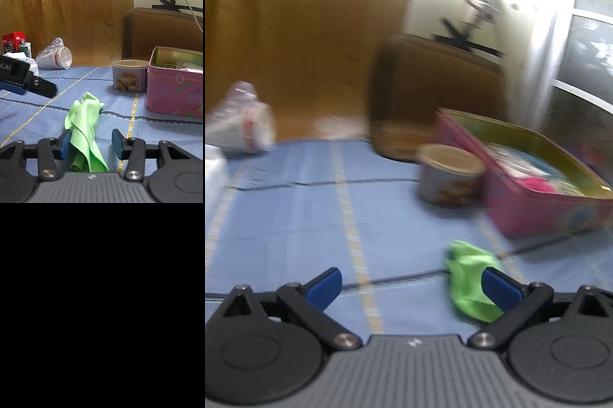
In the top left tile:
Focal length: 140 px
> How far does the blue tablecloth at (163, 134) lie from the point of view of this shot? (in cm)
roughly 16.9 cm
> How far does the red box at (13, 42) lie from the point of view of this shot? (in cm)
roughly 50.9 cm
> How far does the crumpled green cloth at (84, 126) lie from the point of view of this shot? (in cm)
roughly 13.3 cm
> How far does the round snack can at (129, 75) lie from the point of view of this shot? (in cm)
roughly 27.2 cm
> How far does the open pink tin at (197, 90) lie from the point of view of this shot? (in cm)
roughly 17.2 cm
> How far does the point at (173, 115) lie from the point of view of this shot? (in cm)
roughly 20.4 cm
